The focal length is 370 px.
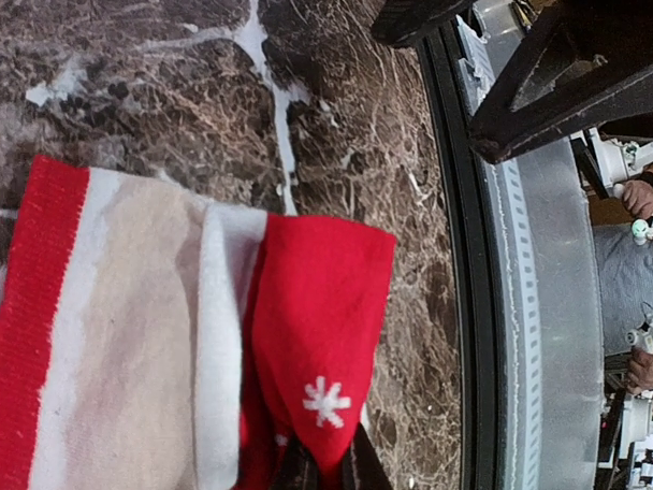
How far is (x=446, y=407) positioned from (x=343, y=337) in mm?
107

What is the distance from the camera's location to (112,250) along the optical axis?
0.072m

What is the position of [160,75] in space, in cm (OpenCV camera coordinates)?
(-4.8, -4.9, 9.2)

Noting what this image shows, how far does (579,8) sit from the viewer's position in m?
0.084

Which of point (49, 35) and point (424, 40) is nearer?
point (49, 35)

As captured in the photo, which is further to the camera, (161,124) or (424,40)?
(424,40)

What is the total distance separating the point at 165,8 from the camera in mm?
95

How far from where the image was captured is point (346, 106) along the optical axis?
0.143m

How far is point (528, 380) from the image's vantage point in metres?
0.218

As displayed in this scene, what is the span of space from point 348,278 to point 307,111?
7.3 cm

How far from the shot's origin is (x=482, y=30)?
0.311 meters

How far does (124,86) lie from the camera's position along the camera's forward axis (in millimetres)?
84

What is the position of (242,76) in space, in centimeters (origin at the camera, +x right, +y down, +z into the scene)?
(-2.8, -5.5, 11.1)

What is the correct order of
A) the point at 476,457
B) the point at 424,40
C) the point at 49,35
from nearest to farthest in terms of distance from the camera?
the point at 49,35 → the point at 476,457 → the point at 424,40

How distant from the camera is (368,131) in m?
0.149

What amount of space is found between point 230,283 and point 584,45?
0.131 meters

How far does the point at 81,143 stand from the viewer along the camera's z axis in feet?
0.245

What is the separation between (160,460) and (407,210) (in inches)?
5.17

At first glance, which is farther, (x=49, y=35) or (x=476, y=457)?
(x=476, y=457)

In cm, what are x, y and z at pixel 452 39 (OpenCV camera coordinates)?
(10.0, -16.2, 24.9)

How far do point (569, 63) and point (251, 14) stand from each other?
11.3cm

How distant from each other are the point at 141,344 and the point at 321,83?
113mm

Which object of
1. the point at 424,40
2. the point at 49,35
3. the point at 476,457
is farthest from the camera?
the point at 424,40
